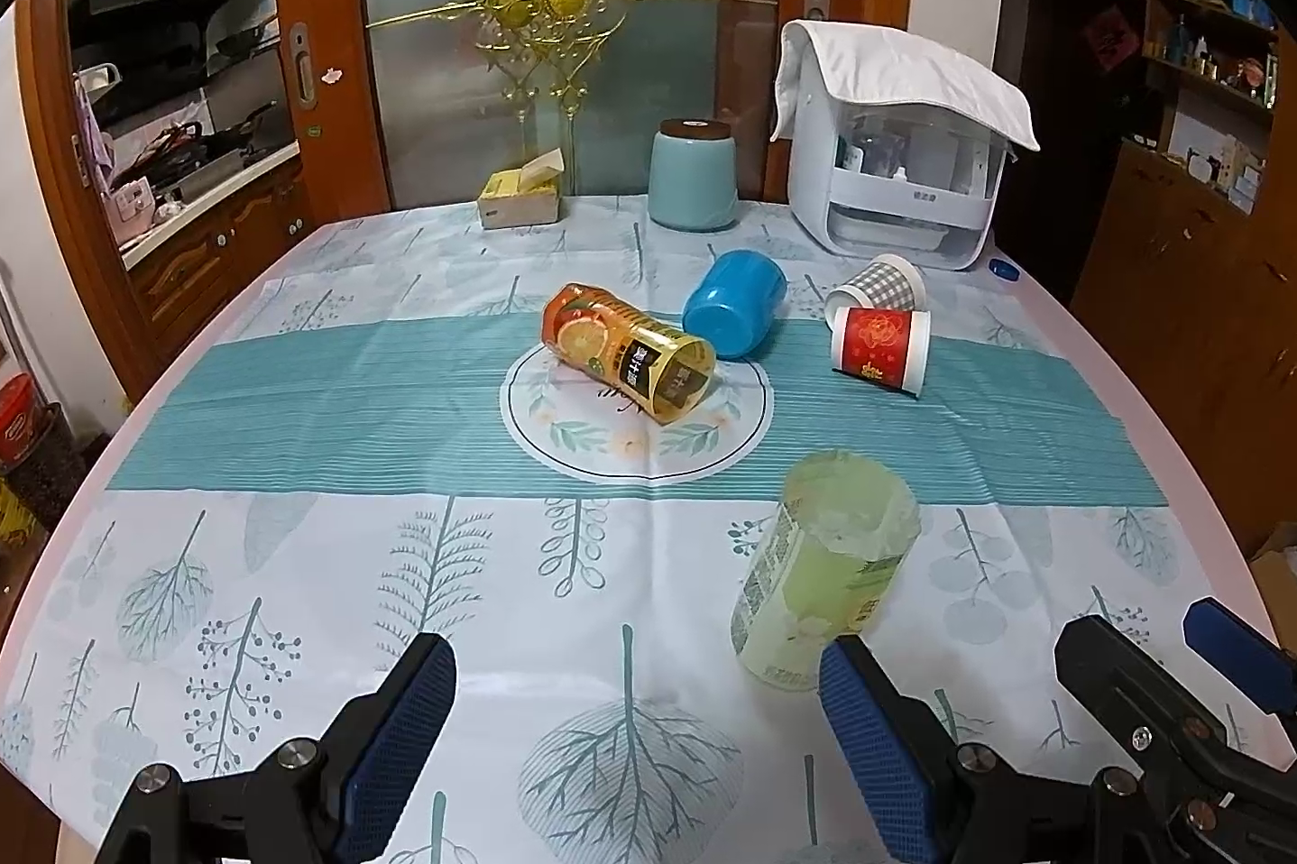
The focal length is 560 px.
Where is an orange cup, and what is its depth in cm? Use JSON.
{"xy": [630, 353], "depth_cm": 35.3}
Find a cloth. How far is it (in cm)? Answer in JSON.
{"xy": [915, 72], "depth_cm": 40.7}
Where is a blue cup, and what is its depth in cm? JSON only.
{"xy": [736, 315], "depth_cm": 39.6}
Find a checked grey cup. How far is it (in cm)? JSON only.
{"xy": [876, 292], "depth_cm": 42.3}
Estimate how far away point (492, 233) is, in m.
0.633
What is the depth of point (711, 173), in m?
0.570
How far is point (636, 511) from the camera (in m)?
0.327
